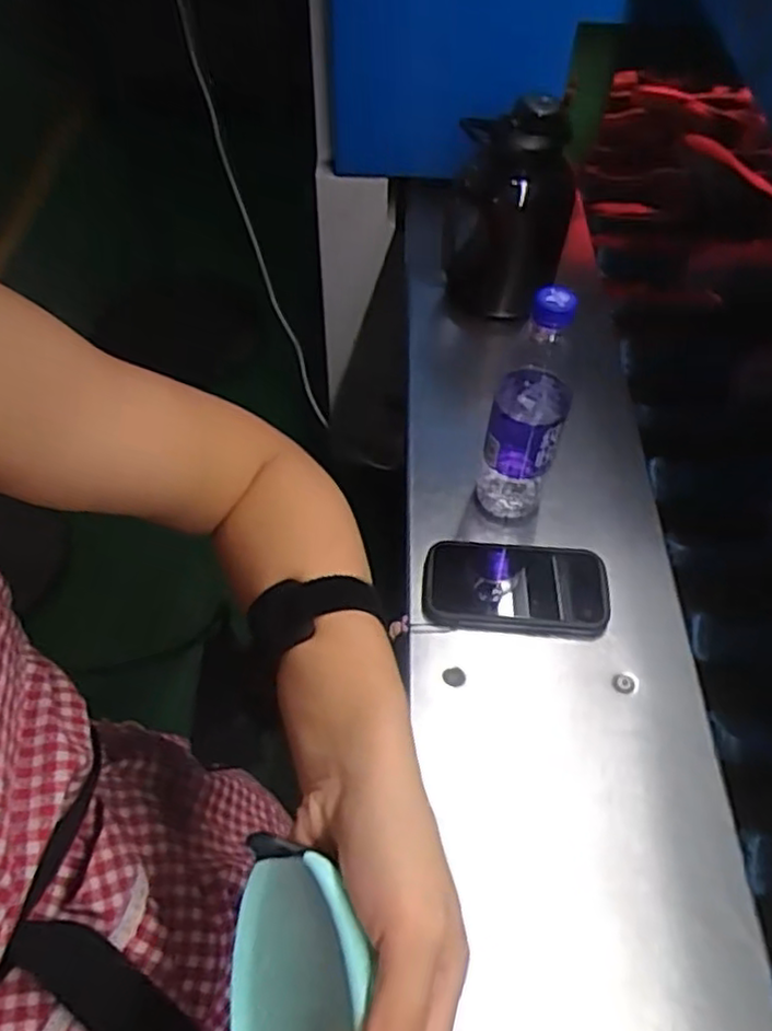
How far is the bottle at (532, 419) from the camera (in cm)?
62.8
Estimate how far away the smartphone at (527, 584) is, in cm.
65.3
